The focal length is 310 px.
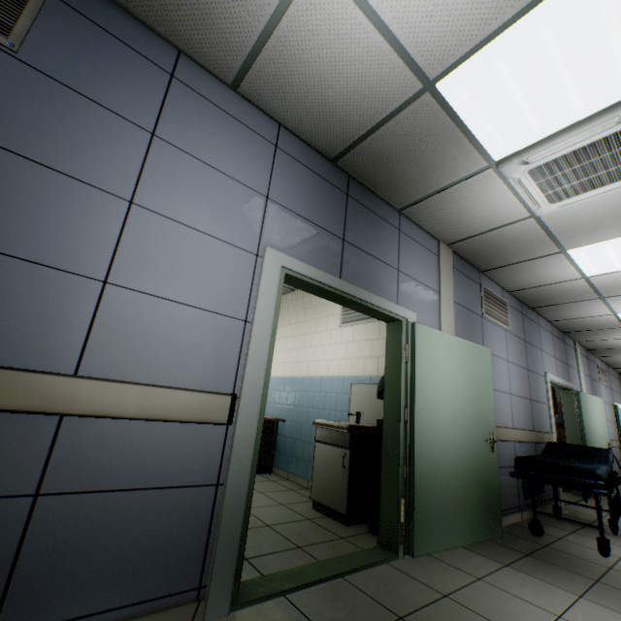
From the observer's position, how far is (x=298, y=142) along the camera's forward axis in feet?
8.76

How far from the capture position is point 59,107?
161cm

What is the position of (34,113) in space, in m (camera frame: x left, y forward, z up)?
(1.37, 1.54, 0.98)

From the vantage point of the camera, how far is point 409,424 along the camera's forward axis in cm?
290

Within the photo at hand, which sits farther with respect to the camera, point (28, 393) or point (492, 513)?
point (492, 513)

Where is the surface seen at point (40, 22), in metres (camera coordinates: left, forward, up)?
(1.41, 1.62, 1.50)

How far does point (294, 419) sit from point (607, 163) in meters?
4.81

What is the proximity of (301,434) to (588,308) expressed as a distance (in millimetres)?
5432

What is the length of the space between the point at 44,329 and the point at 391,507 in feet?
9.39

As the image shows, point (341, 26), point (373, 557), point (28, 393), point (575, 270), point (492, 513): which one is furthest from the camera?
point (575, 270)

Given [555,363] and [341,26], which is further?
[555,363]

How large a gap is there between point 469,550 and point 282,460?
9.63 ft

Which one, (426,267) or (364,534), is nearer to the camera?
(364,534)

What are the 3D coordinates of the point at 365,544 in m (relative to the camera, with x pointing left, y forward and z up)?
(-0.49, 2.78, -2.10)

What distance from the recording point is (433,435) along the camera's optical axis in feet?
9.77

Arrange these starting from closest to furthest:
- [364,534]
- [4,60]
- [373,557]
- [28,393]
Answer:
1. [28,393]
2. [4,60]
3. [373,557]
4. [364,534]

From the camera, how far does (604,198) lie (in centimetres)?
293

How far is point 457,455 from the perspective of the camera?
312 cm

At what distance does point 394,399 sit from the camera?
301cm

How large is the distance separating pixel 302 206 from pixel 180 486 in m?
2.12

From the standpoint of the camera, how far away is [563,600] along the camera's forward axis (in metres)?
2.23

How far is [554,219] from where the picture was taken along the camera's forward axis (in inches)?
130

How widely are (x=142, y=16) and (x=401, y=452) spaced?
374 centimetres
